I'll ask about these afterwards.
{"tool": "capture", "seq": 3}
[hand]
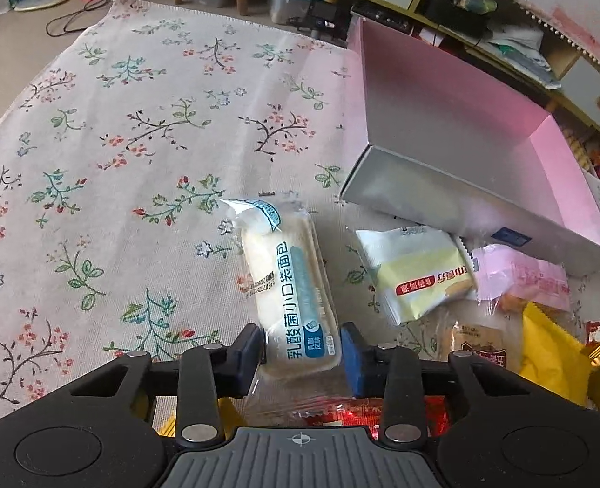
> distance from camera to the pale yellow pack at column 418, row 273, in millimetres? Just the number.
188
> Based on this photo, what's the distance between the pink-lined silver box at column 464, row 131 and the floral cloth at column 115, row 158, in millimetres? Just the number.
297
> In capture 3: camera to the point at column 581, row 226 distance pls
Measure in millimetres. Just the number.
248
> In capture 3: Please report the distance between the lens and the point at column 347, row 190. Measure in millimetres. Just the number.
198
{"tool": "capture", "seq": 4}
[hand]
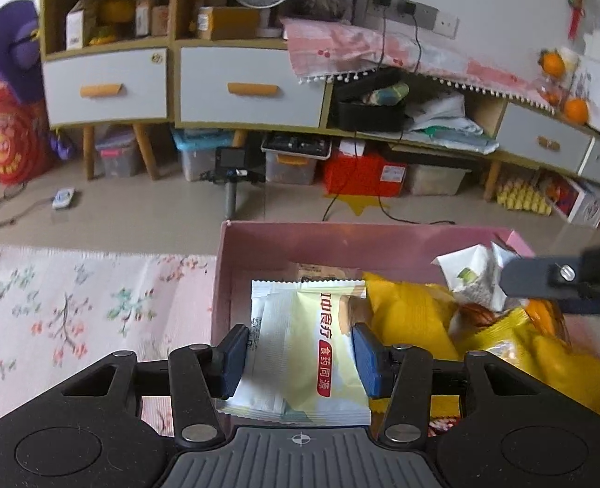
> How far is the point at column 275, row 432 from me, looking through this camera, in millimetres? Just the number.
61
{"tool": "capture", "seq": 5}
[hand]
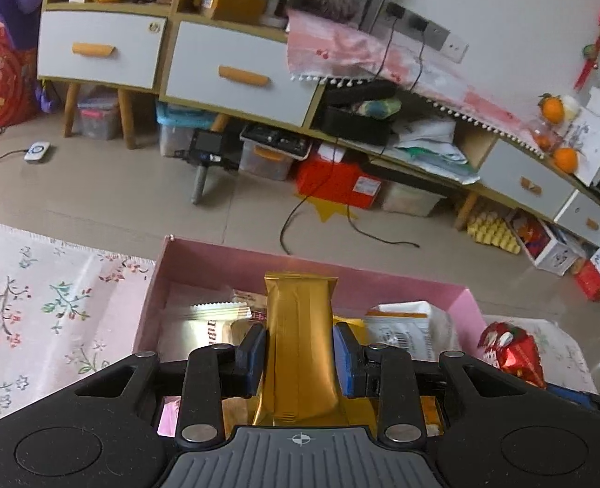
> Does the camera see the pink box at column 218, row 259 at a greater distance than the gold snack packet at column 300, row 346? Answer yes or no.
Yes
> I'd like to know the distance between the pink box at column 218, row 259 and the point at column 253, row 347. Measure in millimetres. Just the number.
123
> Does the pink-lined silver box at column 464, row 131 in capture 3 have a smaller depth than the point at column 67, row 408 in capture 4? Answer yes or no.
No
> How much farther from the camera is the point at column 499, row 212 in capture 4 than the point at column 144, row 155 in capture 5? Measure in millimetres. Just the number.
175
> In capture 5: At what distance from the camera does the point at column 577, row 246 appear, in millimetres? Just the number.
1165
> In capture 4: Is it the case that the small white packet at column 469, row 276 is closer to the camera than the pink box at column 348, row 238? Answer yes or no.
Yes
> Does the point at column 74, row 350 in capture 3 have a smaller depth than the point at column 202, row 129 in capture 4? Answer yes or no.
Yes
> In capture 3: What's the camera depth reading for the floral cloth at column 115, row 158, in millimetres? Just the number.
192
